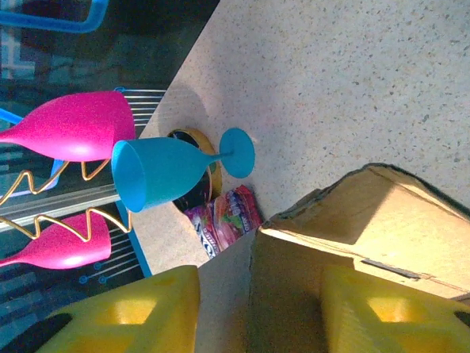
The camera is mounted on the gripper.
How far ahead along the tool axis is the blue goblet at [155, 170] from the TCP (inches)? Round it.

About 9 in.

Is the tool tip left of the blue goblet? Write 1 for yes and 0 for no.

0

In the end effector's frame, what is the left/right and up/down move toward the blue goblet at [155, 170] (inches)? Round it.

Left by 4 in and down by 3 in.

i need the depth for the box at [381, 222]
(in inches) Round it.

About 4 in.

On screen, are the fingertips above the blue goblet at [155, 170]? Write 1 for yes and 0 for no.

0.

